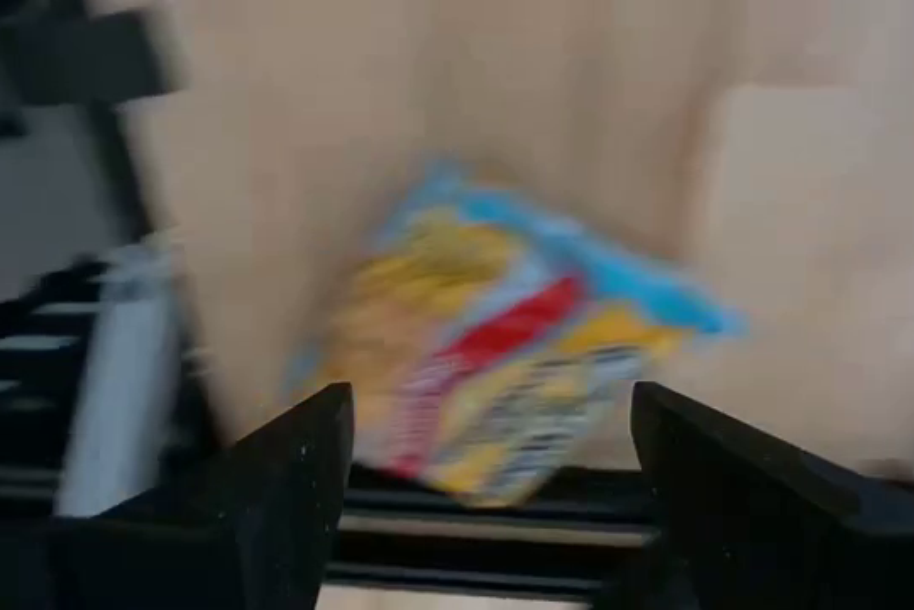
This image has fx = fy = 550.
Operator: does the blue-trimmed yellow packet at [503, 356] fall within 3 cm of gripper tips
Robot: No
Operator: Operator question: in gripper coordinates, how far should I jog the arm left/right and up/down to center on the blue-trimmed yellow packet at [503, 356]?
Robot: Right 0.7 cm, down 2.1 cm
